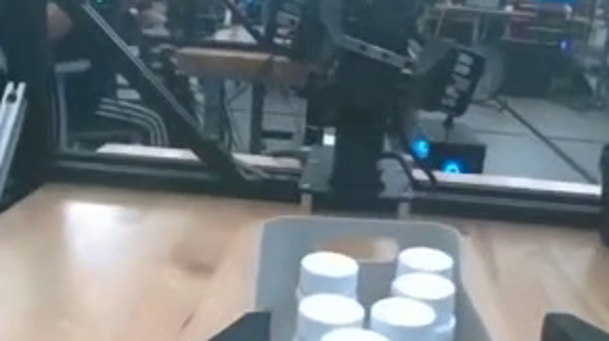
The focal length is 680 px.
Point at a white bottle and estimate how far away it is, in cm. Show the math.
Location: (402, 319)
Edges: (377, 331), (434, 331)
Apparent span = 434 - 377 = 57 px
Actual span: about 3.0 cm
Distance = focal length * actual span / apparent span = 680 * 3.0 / 57 = 35.8 cm
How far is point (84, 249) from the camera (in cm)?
59.6
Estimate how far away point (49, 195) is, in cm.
72.7
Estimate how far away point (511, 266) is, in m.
0.64
